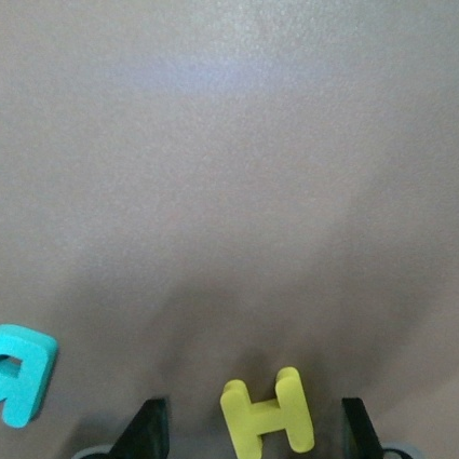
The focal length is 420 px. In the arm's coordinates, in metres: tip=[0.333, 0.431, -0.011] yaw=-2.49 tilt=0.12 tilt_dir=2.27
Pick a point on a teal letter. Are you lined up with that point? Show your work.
Teal letter: at (10, 380)
Where the gripper would land: (254, 413)
Error right in the picture ≈ -0.082 m
Error up in the picture ≈ 0.024 m
Picture right, in the arm's axes = (cos(yaw), sin(yaw)) = (cos(-2.49), sin(-2.49)) = (-0.795, -0.606)
Picture up, in the arm's axes = (-sin(yaw), cos(yaw)) = (0.606, -0.795)
Move = error right × picture right + error up × picture up = -0.082 × (-0.795, -0.606) + 0.024 × (0.606, -0.795) = (0.080, 0.031) m
New position = tip + move = (0.333, 0.431) + (0.080, 0.031) = (0.413, 0.462) m
Length of the move = √(0.080² + 0.031²) = 0.086 m
Lined up (within 0.02 m)? 0.086 ≥ 0.02, so no
